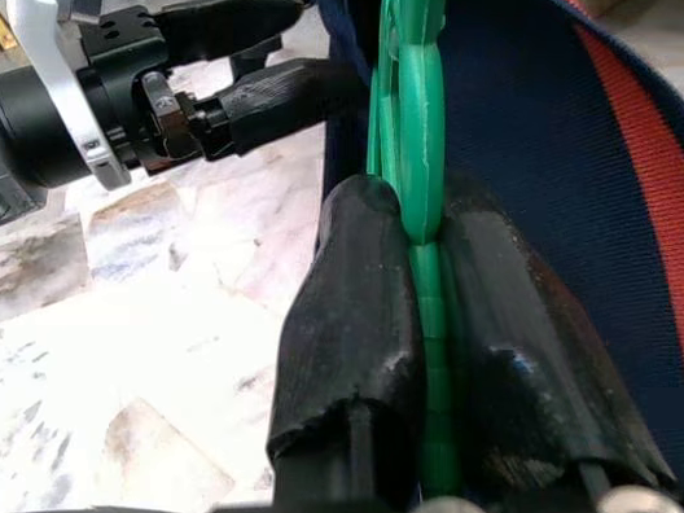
The distance between the lens and pixel <153, 106> is 192 millimetres.
The vector from pixel <486, 205> to pixel <429, 97> has a length of 17 millimetres.
In the real scene, pixel <507, 231> and pixel <622, 485> are separated by 34 millimetres, point to point.
The depth at pixel <622, 485> is 63 millimetres.
